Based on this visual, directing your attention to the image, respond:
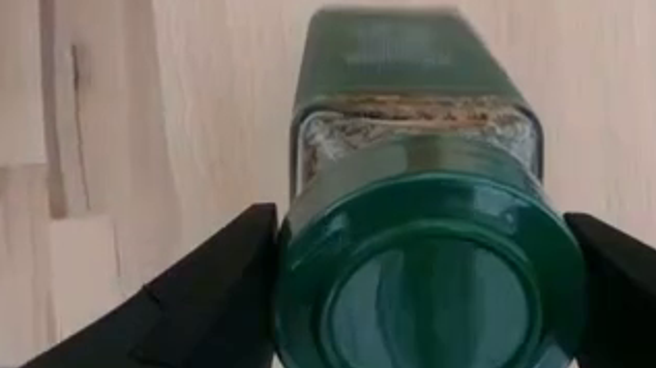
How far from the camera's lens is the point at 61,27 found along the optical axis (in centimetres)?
36.6

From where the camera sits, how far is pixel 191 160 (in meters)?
0.236

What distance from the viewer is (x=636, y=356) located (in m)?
0.080

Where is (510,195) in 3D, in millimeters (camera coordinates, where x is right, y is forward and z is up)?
(24, 86, -1)

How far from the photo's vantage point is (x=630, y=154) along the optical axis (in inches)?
10.06

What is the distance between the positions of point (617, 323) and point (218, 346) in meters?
0.050

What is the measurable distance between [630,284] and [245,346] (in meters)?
0.047

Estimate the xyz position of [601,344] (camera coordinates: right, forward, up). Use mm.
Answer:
(37, 90, -21)

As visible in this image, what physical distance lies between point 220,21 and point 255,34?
0.042ft

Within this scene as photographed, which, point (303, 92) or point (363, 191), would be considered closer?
point (363, 191)

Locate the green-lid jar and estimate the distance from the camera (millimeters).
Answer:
(425, 290), 90 millimeters

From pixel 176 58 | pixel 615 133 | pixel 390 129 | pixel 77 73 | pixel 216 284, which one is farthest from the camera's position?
pixel 77 73

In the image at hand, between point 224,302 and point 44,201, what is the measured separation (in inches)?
13.12

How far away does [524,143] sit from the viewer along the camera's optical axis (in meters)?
0.107

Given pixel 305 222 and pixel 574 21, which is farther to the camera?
pixel 574 21

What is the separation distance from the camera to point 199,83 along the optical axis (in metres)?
0.234

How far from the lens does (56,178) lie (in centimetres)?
37.4

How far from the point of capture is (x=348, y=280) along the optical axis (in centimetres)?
8.9
